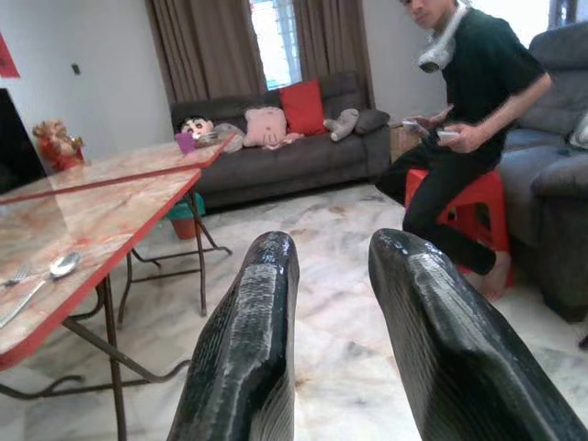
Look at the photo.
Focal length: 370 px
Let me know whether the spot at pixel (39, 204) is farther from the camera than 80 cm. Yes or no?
yes
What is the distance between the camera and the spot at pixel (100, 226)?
Maybe 76.2 cm.
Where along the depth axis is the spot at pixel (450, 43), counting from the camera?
Approximately 120.4 cm.
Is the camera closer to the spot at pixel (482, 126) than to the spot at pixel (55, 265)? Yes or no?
no
